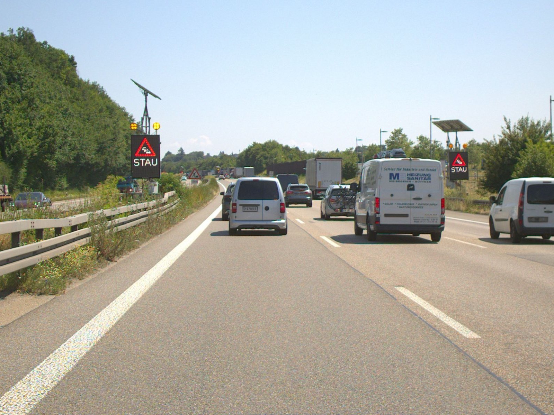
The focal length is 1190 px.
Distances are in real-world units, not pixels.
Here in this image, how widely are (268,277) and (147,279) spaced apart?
6.74 ft

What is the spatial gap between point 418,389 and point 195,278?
400 inches

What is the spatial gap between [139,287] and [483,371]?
836 cm

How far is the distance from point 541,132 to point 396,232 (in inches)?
1968

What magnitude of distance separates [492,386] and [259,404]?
1965 millimetres

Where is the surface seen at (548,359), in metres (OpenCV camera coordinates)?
(2.40, 1.34, 10.50)

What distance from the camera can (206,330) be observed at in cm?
1242

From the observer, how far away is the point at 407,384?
9172 millimetres

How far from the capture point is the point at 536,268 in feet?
72.2

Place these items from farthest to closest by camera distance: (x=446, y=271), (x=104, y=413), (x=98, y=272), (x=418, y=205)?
(x=418, y=205)
(x=446, y=271)
(x=98, y=272)
(x=104, y=413)

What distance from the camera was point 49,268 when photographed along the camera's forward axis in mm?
16714

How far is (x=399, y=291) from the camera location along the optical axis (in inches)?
672

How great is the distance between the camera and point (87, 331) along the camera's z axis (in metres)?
12.3

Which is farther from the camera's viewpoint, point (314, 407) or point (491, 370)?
point (491, 370)

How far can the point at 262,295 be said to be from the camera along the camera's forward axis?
53.5 feet

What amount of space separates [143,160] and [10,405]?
48333mm

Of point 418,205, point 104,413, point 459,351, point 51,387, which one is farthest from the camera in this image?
point 418,205

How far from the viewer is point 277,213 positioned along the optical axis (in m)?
34.7

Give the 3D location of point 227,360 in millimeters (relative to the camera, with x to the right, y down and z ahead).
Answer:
(-430, 1328, 10323)

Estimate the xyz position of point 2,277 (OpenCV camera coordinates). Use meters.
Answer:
(-3.31, 0.83, 14.25)

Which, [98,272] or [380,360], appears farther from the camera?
[98,272]

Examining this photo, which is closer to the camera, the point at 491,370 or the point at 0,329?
the point at 491,370

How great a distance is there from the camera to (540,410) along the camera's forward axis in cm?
815
